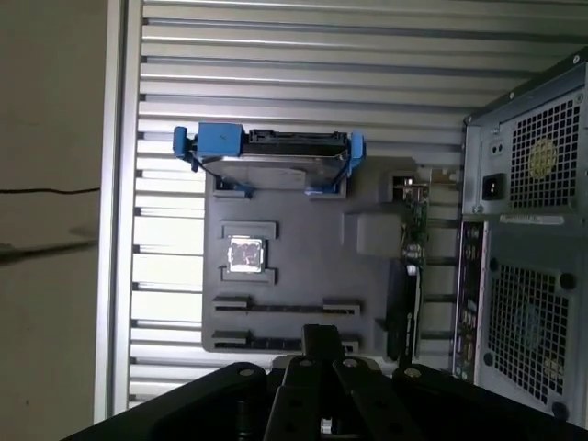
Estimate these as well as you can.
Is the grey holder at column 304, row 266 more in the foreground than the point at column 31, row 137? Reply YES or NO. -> YES
